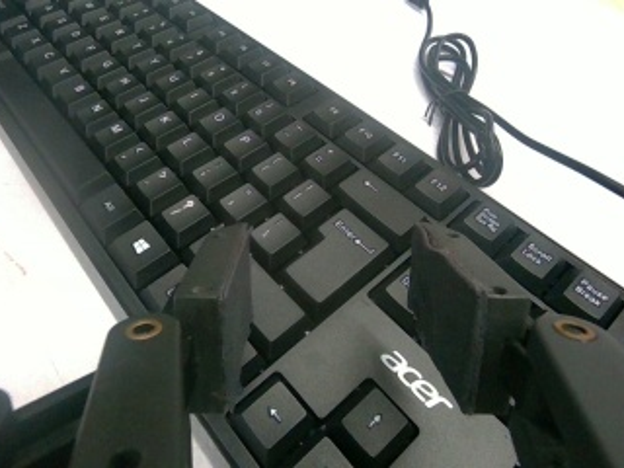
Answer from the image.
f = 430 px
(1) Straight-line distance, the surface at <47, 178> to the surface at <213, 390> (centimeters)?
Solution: 13.8
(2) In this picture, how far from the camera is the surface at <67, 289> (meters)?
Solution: 0.154
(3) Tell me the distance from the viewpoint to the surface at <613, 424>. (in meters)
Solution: 0.052
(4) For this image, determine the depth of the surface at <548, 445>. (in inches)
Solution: 2.5
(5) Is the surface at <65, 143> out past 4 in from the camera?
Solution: yep
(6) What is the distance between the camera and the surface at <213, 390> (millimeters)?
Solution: 76
